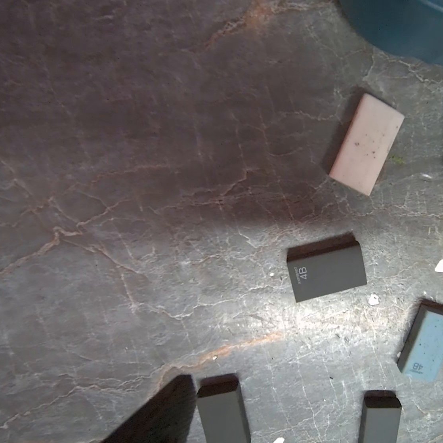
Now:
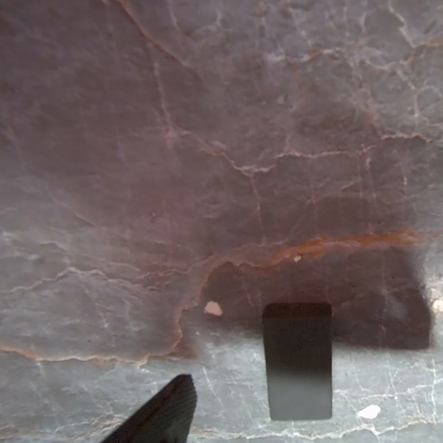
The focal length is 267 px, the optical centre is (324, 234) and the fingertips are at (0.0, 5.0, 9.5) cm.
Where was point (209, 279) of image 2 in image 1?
[163, 378]
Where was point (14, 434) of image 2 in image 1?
out of view
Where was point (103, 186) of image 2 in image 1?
[96, 338]
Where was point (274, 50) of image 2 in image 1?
[184, 259]
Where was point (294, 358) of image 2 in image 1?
[219, 418]
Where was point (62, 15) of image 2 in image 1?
[71, 260]
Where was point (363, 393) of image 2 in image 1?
[271, 430]
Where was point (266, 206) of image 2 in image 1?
[192, 333]
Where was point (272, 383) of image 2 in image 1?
[208, 436]
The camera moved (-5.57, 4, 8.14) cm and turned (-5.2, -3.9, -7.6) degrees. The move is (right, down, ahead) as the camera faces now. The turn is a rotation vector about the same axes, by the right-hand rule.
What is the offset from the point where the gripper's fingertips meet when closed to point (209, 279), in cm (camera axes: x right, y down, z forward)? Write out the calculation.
Match in image 1: (163, 378)
Lens distortion: small, but non-square pixels can throw off triangulation
Depth by eye: about 9.9 cm
Right of the camera: about -4.3 cm
Down from the camera: about 1.5 cm
Offset = (right, down, depth) - fingertips = (-4.3, 1.5, 9.9) - (0.0, 5.0, 9.5) = (-4.3, -3.5, 0.4) cm
Between the fingers? no
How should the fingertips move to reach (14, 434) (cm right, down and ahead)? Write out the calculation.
Match in image 1: out of view, so can't triangulate
Depth by eye: about 12.0 cm
Right of the camera: about -14.0 cm
Down from the camera: about 8.5 cm
Offset = (right, down, depth) - fingertips = (-14.0, 8.5, 12.0) - (0.0, 5.0, 9.5) = (-14.0, 3.5, 2.5) cm
Between the fingers? no
